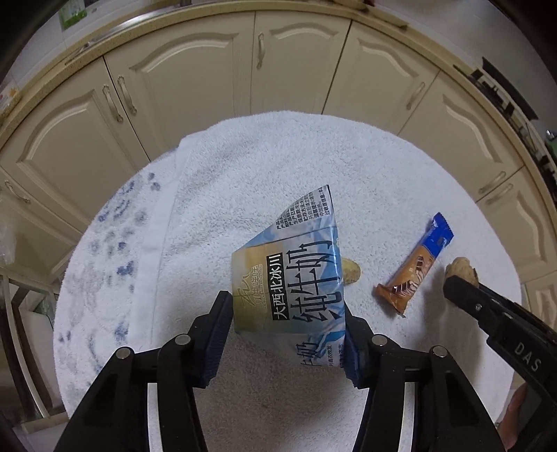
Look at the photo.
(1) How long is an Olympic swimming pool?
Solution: 50 metres
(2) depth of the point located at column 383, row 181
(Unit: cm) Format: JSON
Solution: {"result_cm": 19.1}
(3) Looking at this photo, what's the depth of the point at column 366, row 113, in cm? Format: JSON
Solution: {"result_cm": 75.5}
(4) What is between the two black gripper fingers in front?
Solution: a shiny white, blue and gold package
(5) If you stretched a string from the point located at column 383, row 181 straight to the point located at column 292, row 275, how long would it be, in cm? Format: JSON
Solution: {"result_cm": 15.5}
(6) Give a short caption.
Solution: A black gripper reaches over a cloth-covered surface with small items, near cream cabinets.
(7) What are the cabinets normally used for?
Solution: They are used for storing household items.
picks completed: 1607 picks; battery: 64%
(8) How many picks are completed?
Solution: 1607 picks
